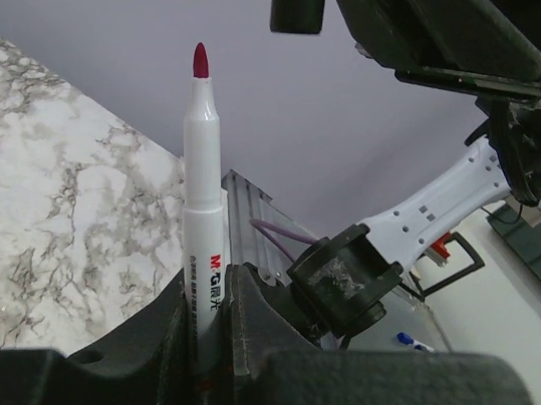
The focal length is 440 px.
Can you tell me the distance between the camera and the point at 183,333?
3.84 inches

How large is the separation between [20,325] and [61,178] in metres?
0.172

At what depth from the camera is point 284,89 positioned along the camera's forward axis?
2.059 feet

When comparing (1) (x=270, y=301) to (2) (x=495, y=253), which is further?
(2) (x=495, y=253)

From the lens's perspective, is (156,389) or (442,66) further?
(442,66)

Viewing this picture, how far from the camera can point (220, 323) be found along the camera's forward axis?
109 mm

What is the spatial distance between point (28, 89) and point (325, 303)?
391 mm

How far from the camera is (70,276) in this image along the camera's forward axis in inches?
12.96

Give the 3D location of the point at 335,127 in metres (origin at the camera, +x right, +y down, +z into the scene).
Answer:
(0.097, -0.112, 0.673)

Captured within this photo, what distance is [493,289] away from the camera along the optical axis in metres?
2.427

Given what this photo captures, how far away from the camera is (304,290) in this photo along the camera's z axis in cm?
41.1

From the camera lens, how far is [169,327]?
3.43 inches

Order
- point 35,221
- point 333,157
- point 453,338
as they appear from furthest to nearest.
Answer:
point 453,338 > point 333,157 > point 35,221

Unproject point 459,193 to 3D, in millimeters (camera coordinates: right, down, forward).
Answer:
(183, -8, 442)

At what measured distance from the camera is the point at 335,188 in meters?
0.736

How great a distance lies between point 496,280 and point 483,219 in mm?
432

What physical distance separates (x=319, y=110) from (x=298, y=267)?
12.35 inches

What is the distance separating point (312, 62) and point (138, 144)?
0.263m

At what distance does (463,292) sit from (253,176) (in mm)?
2216

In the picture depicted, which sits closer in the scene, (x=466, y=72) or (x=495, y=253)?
(x=466, y=72)

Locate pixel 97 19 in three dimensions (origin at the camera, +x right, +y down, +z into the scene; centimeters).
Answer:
(-21.9, -23.2, 54.1)

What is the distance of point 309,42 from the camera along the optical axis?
596 mm

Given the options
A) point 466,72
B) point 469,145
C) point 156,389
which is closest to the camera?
point 156,389
